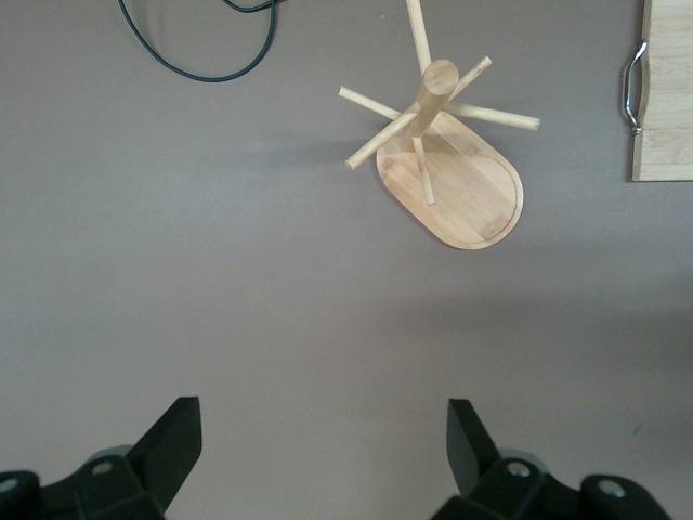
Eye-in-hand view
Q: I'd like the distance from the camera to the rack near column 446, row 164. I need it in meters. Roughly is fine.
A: 0.57
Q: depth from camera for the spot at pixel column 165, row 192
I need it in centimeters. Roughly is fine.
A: 60
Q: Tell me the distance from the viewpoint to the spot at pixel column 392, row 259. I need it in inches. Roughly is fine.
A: 23
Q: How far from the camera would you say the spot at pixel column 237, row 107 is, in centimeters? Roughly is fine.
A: 58
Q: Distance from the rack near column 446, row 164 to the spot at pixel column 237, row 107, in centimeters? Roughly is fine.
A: 30
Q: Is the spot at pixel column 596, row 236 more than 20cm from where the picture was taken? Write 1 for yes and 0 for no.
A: 1
